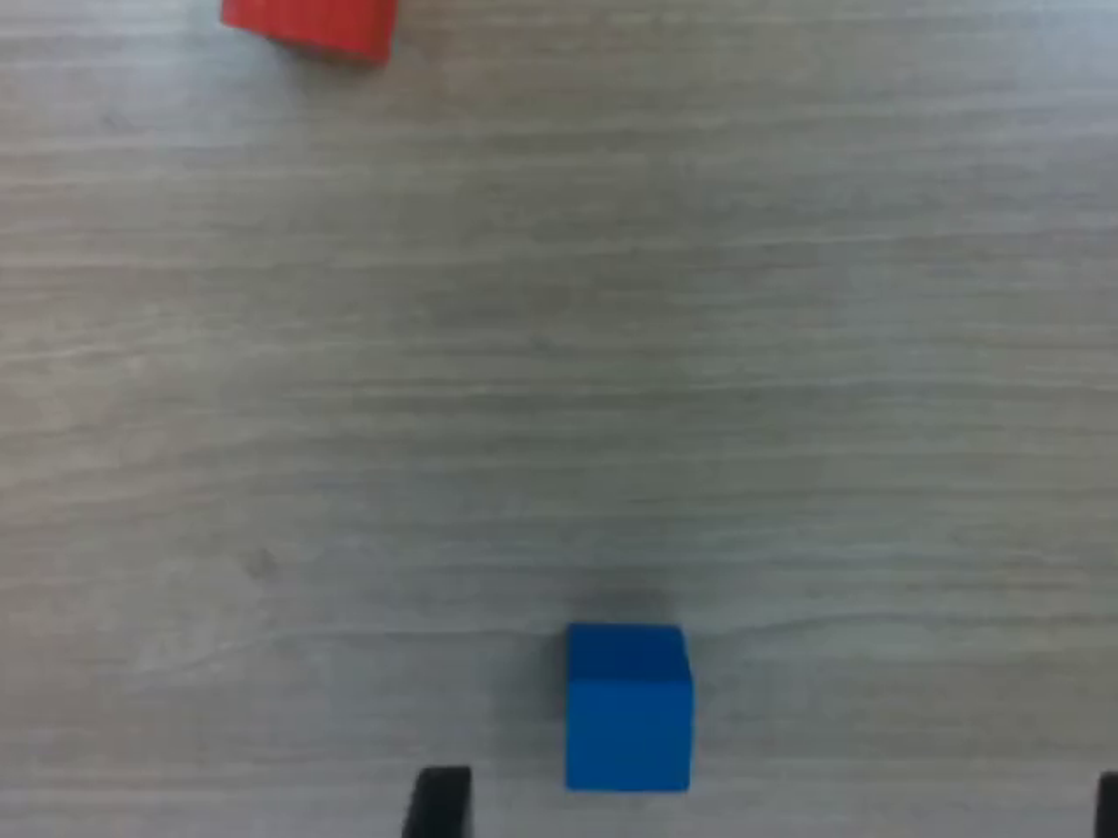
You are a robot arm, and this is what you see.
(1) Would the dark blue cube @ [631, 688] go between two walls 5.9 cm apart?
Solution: yes
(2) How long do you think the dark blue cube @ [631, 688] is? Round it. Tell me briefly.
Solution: It's about 3 cm long.
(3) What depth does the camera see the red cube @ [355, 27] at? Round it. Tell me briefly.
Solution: The camera is 18 cm from the red cube @ [355, 27].
